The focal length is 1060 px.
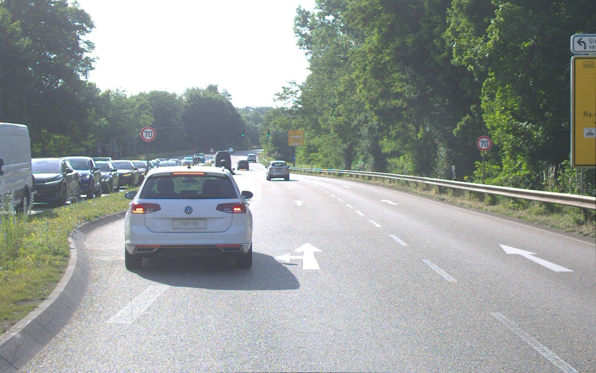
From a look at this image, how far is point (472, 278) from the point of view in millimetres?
13997

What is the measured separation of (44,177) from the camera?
2934 centimetres

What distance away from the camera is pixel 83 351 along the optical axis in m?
8.40

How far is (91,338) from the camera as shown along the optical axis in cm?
908

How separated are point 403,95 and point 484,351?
59.3 m

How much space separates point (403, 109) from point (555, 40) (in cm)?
3060

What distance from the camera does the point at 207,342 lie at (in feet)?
29.3

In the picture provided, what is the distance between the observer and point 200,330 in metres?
9.63

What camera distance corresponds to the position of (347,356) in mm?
8376

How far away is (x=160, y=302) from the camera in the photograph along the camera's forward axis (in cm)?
1147

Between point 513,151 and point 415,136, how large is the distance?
28766 mm

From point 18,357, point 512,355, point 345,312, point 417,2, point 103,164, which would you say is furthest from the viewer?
point 417,2

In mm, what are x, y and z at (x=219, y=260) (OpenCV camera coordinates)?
(-990, 1002, 13860)

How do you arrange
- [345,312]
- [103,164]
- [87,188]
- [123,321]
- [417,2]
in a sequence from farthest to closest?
[417,2], [103,164], [87,188], [345,312], [123,321]

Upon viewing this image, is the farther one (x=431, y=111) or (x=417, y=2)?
(x=431, y=111)

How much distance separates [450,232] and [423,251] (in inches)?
207

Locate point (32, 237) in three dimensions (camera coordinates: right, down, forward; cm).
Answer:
(-430, 89, 1735)

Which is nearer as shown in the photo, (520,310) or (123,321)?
(123,321)

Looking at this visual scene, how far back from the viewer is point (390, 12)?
58049mm

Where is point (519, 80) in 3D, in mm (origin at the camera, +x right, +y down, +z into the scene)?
(8061, -3671, 38324)

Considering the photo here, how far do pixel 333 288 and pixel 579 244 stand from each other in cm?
871

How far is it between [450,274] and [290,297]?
3.25 metres

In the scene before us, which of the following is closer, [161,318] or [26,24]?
[161,318]
